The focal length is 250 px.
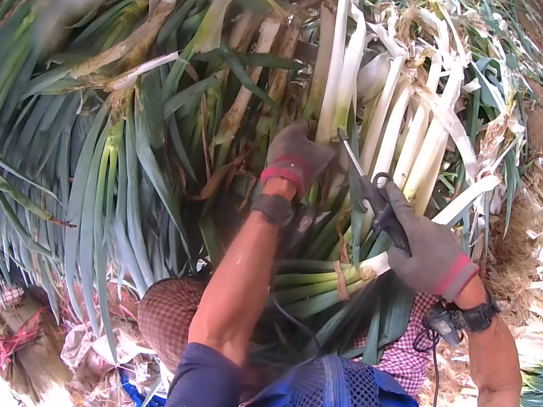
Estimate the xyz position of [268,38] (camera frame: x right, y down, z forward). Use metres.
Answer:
(-0.014, -0.280, 0.350)

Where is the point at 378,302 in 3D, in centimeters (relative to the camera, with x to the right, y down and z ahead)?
(19.6, 18.5, 40.1)

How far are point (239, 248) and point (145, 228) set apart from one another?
0.668 ft

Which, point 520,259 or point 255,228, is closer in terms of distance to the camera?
point 255,228

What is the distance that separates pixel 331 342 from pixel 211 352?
0.841 feet

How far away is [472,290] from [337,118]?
0.322 meters

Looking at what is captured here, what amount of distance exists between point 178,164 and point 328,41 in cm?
34.8

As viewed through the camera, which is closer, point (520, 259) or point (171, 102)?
point (171, 102)

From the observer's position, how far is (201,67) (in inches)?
14.19

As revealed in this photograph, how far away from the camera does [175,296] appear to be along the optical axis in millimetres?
317

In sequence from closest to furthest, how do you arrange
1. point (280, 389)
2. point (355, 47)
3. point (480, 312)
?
point (480, 312) → point (280, 389) → point (355, 47)

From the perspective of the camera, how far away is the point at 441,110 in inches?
13.43

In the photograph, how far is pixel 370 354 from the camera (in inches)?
13.36

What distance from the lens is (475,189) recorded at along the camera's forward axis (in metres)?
0.349

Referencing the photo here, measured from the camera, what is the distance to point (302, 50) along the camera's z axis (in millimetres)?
454

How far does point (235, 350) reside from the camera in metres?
0.245

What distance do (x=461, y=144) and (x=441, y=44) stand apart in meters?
0.227

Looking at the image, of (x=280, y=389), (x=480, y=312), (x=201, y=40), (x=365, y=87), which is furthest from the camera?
(x=365, y=87)

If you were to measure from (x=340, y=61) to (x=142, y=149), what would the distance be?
355 mm

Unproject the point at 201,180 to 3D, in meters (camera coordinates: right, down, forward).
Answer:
(-0.122, -0.040, 0.418)

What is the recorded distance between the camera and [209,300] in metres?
0.262

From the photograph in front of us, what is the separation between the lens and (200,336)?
0.242 meters

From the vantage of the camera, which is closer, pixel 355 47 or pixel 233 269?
pixel 233 269
